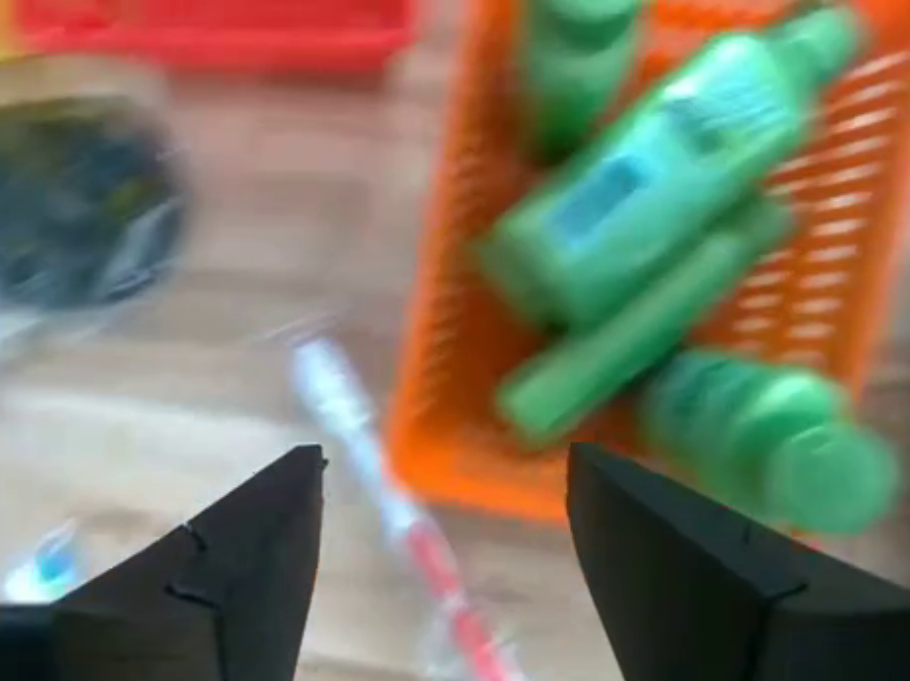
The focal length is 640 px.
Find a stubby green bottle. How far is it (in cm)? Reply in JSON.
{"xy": [614, 216], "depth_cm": 16.4}
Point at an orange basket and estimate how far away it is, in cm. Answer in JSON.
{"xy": [804, 314], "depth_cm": 17.9}
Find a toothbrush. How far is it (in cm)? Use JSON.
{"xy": [326, 381], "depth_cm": 21.2}
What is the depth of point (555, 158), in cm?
20.0
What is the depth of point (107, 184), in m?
0.217
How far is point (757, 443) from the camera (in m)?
0.137
